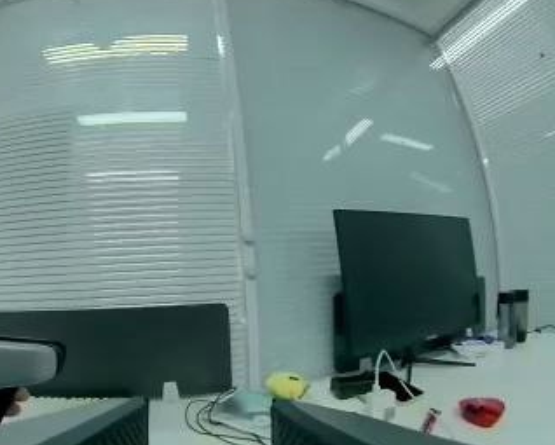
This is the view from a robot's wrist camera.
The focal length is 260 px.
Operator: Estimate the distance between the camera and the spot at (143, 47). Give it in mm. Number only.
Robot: 784
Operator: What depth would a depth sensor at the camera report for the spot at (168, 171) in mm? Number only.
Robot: 703
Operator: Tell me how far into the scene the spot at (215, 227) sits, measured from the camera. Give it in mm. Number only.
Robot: 712
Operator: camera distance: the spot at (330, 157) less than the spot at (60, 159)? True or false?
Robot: false
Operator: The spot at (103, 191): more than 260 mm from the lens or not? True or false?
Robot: true
